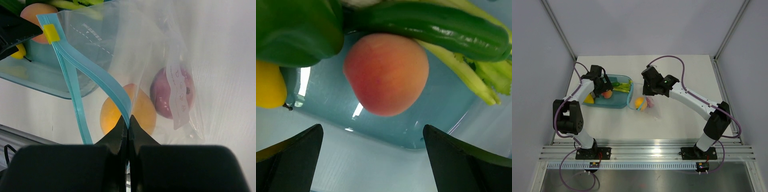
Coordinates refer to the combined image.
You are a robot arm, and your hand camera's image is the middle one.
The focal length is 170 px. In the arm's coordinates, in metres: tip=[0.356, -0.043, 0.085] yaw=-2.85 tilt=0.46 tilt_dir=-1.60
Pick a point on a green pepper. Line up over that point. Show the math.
Green pepper: pixel (283, 26)
Where the gripper would land: (366, 98)
Gap right in the picture ~ -0.053 m
Gap up in the picture ~ 0.081 m
Picture right, in the arm's axes = (cos(yaw), sin(yaw)) = (cos(-2.85), sin(-2.85)) = (-0.958, -0.287)
Picture up, in the arm's axes = (-sin(yaw), cos(yaw)) = (0.287, -0.958)
Move = gap right * picture right + gap up * picture up = -0.053 * (-0.958, -0.287) + 0.081 * (0.287, -0.958) = (0.074, -0.062) m
New position = tip + move = (0.356, -0.043) + (0.074, -0.062) = (0.430, -0.105) m
Distance to move = sqrt(0.074**2 + (-0.062)**2) = 0.097 m
Lined up already (within 0.02 m)? 0.097 >= 0.02, so no
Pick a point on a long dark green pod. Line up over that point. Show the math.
Long dark green pod: pixel (433, 26)
Where the gripper would land: (366, 98)
Gap right in the picture ~ 0.048 m
Gap up in the picture ~ 0.082 m
Picture right, in the arm's axes = (cos(yaw), sin(yaw)) = (cos(-2.85), sin(-2.85)) = (-0.958, -0.287)
Picture up, in the arm's axes = (-sin(yaw), cos(yaw)) = (0.287, -0.958)
Move = gap right * picture right + gap up * picture up = 0.048 * (-0.958, -0.287) + 0.082 * (0.287, -0.958) = (-0.022, -0.092) m
New position = tip + move = (0.356, -0.043) + (-0.022, -0.092) = (0.334, -0.135) m
Distance to move = sqrt((-0.022)**2 + (-0.092)**2) = 0.095 m
Lined up already (within 0.02 m)? 0.095 >= 0.02, so no
